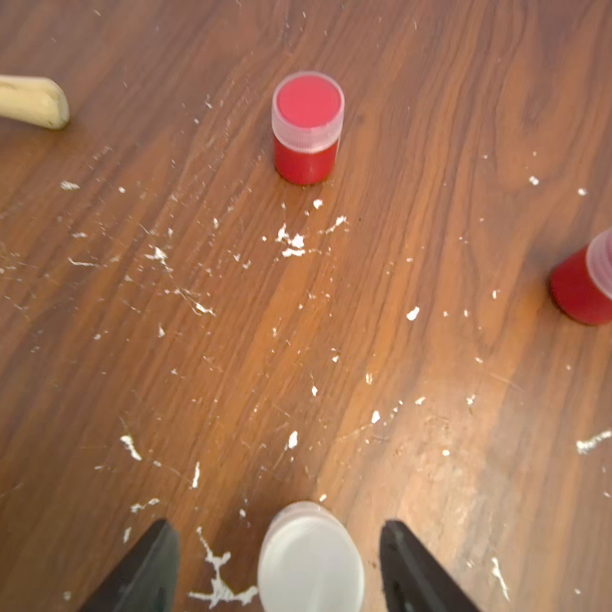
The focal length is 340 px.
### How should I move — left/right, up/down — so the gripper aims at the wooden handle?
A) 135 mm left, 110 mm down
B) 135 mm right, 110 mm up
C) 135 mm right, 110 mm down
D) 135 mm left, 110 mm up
D

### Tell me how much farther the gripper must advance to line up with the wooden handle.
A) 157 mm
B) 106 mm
A

